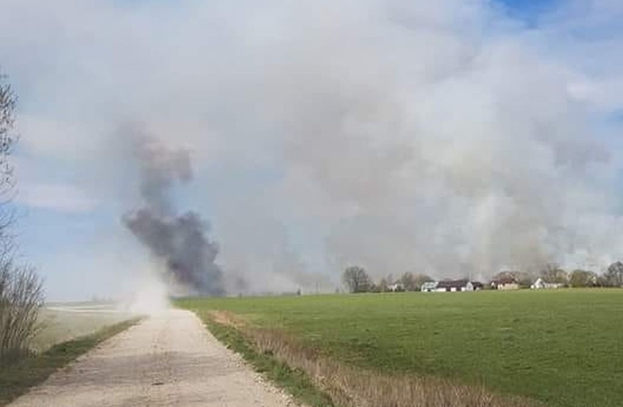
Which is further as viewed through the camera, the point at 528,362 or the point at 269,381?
the point at 528,362

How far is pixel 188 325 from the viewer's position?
179ft

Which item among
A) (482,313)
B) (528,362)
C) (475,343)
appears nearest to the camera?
(528,362)

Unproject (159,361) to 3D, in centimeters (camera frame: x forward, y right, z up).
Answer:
(2705, -510, -531)

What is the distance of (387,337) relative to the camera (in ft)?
164

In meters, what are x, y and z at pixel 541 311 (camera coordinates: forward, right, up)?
(75.06, 21.45, -10.09)

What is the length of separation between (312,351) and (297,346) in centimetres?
79

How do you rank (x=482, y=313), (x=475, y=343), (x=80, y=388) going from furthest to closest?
(x=482, y=313), (x=475, y=343), (x=80, y=388)

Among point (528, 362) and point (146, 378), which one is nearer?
point (146, 378)

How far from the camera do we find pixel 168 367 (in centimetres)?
2469

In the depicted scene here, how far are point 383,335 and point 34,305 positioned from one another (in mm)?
27607

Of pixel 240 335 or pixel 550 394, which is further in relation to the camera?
pixel 240 335

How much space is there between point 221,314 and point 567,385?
167ft

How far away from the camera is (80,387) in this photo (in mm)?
20453

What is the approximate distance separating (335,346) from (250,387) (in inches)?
959

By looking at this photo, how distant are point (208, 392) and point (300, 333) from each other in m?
35.5

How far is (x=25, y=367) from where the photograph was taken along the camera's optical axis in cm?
2503

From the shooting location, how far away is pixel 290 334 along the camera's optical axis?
5066 centimetres

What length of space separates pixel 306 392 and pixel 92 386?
620cm

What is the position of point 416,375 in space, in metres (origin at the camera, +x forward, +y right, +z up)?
(29.20, 3.81, -6.26)

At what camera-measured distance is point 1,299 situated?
83.7ft

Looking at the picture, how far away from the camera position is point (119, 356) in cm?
2992

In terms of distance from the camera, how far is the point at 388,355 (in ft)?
130
